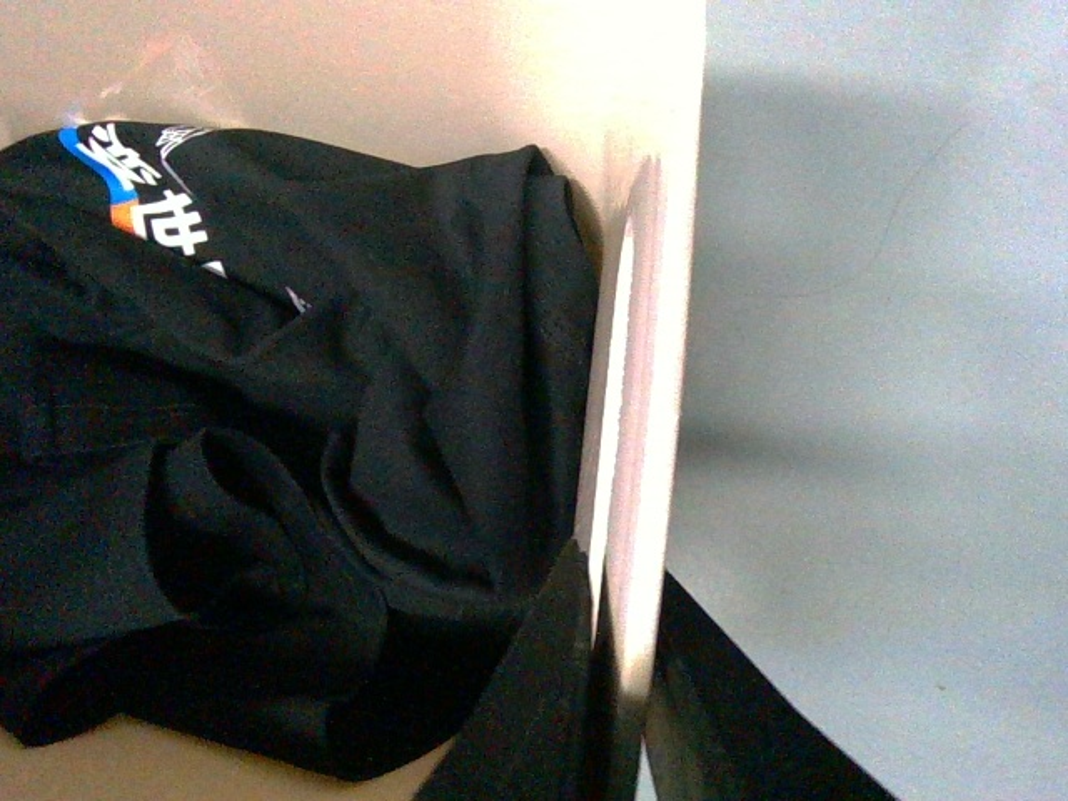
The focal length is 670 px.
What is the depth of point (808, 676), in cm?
29.8
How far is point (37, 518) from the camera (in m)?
0.243
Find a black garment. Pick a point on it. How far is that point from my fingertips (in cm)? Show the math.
Where the fingertips would meet: at (587, 558), depth ≈ 10.0 cm
Black garment: at (294, 359), depth ≈ 25.8 cm
Forward = object depth - fingertip depth = 25.8 - 10.0 = 15.8 cm
Right of the fingertips ≈ -10.2 cm
Down from the fingertips ≈ -4.2 cm
Distance = sqrt(forward^2 + right^2 + down^2) = sqrt(15.8^2 + (-10.2)^2 + (-4.2)^2) = 19.3 cm
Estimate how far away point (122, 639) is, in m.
0.239
